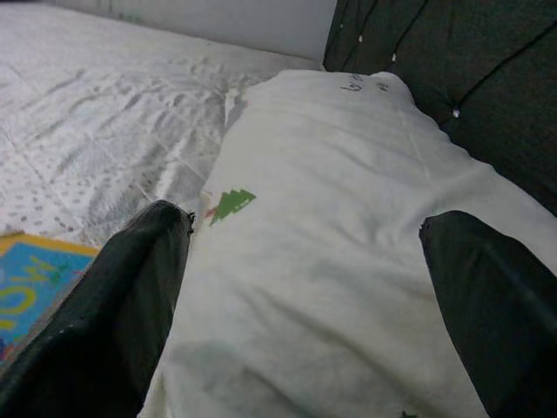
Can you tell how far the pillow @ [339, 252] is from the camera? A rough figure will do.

0.24 metres

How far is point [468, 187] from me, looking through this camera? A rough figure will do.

0.29 metres

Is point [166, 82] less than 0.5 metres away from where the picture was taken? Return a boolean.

false

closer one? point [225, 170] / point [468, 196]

point [468, 196]

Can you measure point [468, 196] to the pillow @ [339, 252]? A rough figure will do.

0.12 metres

